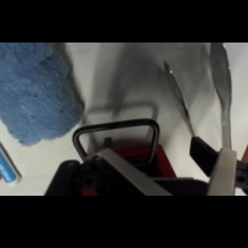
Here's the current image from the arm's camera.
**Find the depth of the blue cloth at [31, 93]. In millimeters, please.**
The depth is 126 mm.

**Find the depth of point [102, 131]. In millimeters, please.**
The depth is 208 mm.

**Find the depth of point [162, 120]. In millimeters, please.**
The depth is 205 mm.

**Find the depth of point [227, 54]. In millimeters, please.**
The depth is 165 mm.

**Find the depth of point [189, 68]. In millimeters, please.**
The depth is 170 mm.

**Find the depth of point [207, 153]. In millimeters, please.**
The depth is 120 mm.

